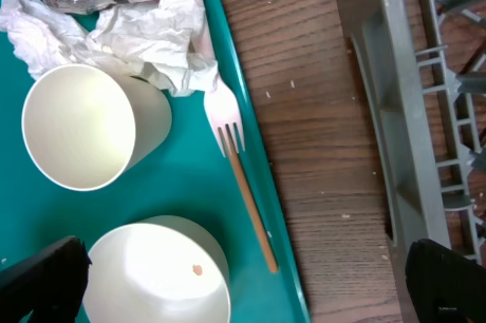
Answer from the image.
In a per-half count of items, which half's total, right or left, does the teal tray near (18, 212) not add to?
right
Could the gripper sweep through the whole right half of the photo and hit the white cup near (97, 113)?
no
